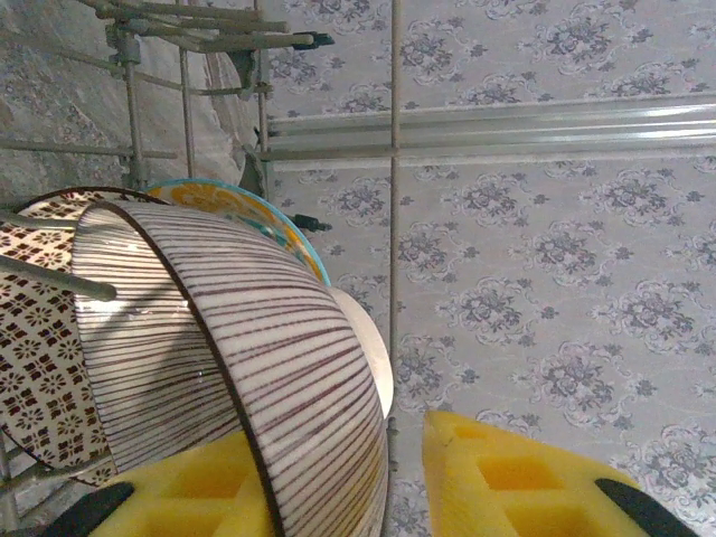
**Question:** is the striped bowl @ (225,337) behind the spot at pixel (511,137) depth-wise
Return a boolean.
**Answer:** False

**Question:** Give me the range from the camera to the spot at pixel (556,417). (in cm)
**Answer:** 32.9

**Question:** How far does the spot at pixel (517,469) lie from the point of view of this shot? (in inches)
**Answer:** 2.8

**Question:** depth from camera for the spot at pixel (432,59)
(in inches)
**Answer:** 15.7

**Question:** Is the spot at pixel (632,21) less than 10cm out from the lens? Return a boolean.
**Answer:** False

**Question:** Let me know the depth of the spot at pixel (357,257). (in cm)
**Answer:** 42.7

